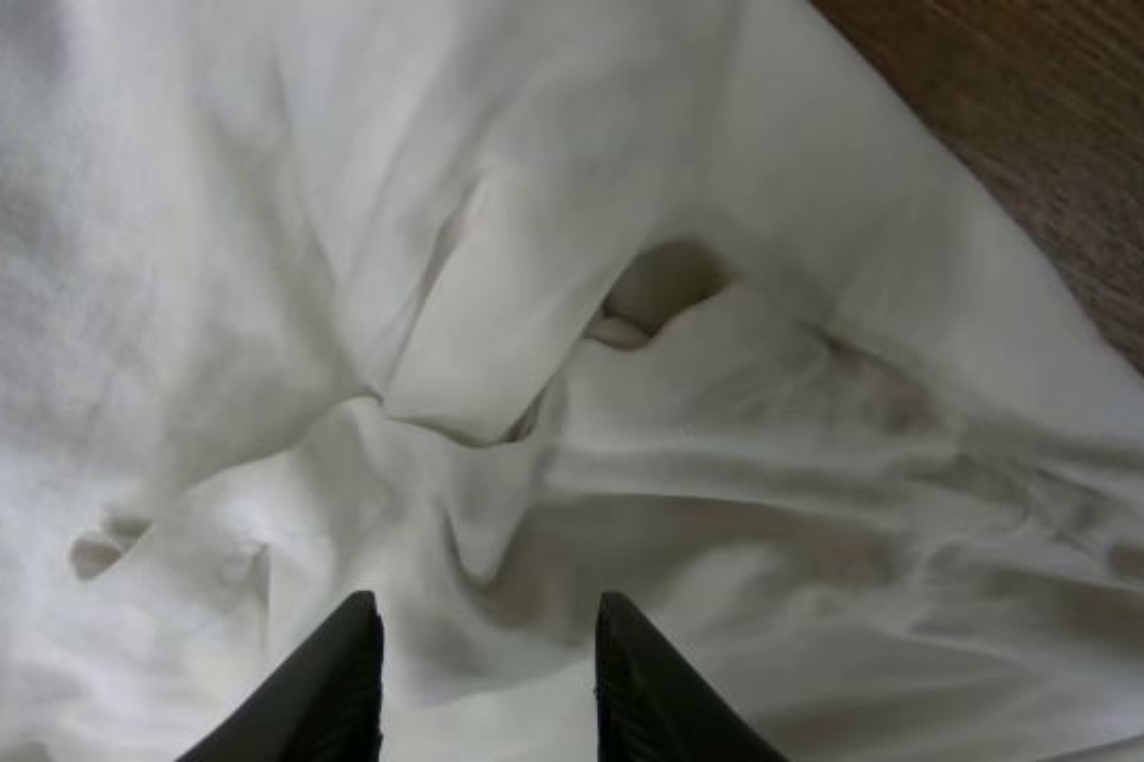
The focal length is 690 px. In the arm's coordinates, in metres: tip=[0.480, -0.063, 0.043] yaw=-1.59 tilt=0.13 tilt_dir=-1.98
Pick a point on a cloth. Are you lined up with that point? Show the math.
Cloth: at (231, 233)
Spot straight below the gripper: (466, 467)
Gap right in the image ≈ -0.036 m
Gap up in the image ≈ 0.043 m
Image right, in the arm's axes = (cos(yaw), sin(yaw)) = (cos(-1.59), sin(-1.59)) = (-0.019, -1.000)
Image up, in the arm's axes = (-sin(yaw), cos(yaw)) = (1.000, -0.019)
Move = gap right × image right + gap up × image up = -0.036 × (-0.019, -1.000) + 0.043 × (1.000, -0.019) = (0.044, 0.035) m
New position = tip + move = (0.480, -0.063) + (0.044, 0.035) = (0.524, -0.028) m
Distance to move = √(0.044² + 0.035²) = 0.056 m
Lined up (within 0.02 m)? 0.056 ≥ 0.02, so no
